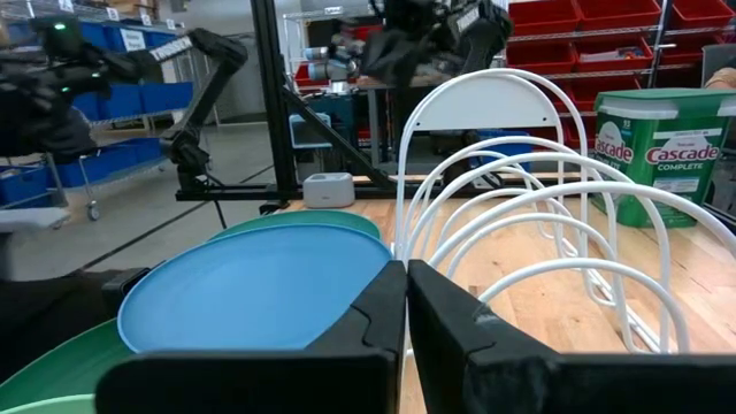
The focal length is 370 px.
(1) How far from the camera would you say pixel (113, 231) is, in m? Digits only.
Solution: 3.028
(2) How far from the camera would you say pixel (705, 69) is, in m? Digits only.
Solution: 2.395
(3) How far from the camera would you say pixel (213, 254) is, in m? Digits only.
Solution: 0.423
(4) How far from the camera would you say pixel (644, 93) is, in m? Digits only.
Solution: 0.545
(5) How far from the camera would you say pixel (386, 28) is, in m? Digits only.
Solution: 0.489
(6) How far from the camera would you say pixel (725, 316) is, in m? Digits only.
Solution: 0.361
